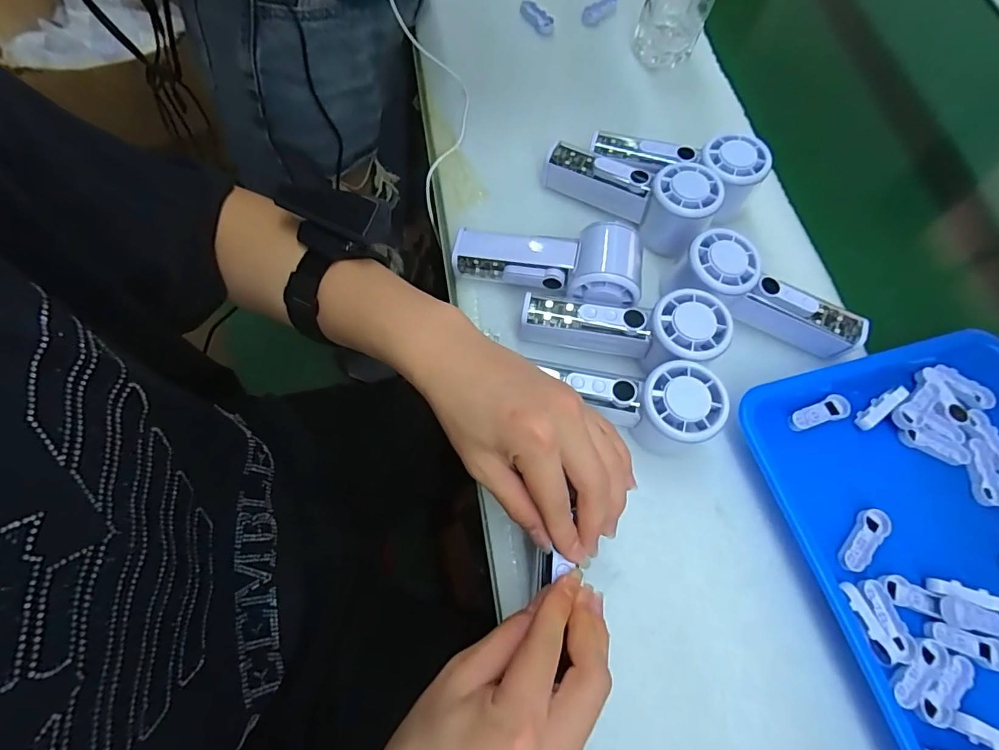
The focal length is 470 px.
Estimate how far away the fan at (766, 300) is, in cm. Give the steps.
Opposite edges: (683, 253), (869, 332)
Physical size ≈ 16.6 cm
Apparent size = sqrt((869 - 683)^2 + (332 - 253)^2) = 202 px
Depth = focal length * physical size / apparent size = 470 * 16.6 / 202 = 38.6 cm
